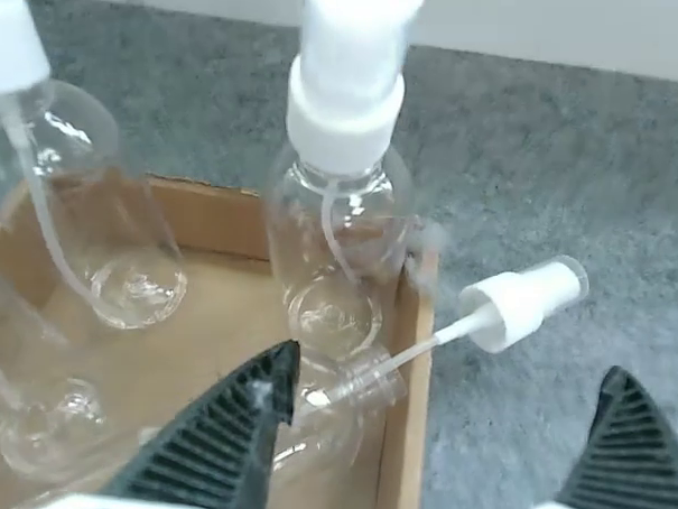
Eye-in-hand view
The spot at pixel 643,148 is at a depth of 26 centimeters.
In the real scene, the spot at pixel 529,120 and the spot at pixel 643,148 are separated by 6 centimeters, point to point.
The Euclidean distance from the spot at pixel 540,366 to the spot at pixel 379,229 measures 11 centimeters.
Straight-line distance, the spot at pixel 586,147 to the spot at pixel 368,158: 20 centimeters.
In camera coordinates, the spot at pixel 540,366 has a depth of 20 centimeters.
